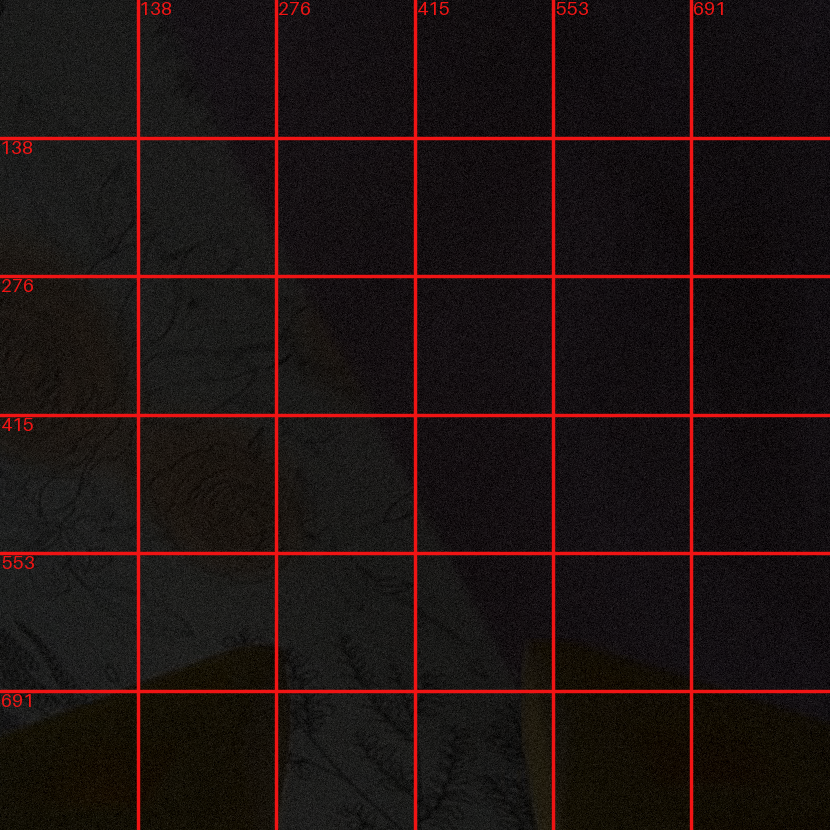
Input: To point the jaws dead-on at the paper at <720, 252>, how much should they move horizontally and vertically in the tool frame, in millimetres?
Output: right by 42 mm / up by 41 mm
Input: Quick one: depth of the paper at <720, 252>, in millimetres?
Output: 106 mm
